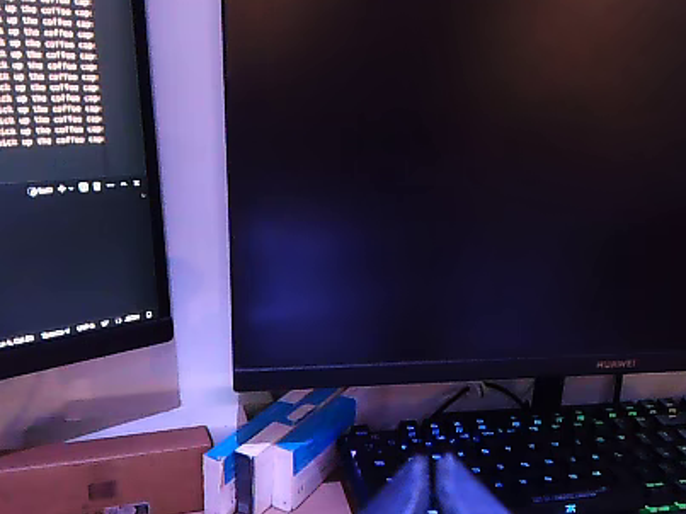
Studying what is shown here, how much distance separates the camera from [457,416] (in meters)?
0.646

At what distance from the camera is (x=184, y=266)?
571 mm

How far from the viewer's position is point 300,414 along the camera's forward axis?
611 mm

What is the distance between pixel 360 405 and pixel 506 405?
0.135 metres

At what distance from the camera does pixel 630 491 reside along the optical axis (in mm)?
541

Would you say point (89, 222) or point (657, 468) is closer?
point (89, 222)

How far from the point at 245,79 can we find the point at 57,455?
289 millimetres

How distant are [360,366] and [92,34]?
0.891 feet

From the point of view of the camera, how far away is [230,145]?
484 millimetres

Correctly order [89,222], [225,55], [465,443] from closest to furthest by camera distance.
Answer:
1. [225,55]
2. [89,222]
3. [465,443]

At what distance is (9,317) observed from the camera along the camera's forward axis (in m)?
0.494

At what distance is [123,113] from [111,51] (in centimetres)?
3.8

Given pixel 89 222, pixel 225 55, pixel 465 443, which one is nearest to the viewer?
pixel 225 55

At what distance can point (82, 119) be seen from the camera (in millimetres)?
503

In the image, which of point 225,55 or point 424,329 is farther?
point 424,329

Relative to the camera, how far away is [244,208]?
49.4 cm

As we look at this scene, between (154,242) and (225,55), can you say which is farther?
(154,242)

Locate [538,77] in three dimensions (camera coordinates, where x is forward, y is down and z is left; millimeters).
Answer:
(508, -118, -129)

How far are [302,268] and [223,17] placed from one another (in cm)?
15.8

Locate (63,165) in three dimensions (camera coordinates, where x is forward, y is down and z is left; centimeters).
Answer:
(50.0, -5.6, 17.3)

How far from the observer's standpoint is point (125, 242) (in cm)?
53.8

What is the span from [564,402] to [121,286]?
396 millimetres

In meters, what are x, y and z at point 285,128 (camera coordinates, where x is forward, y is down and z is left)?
(0.486, -0.079, 0.035)
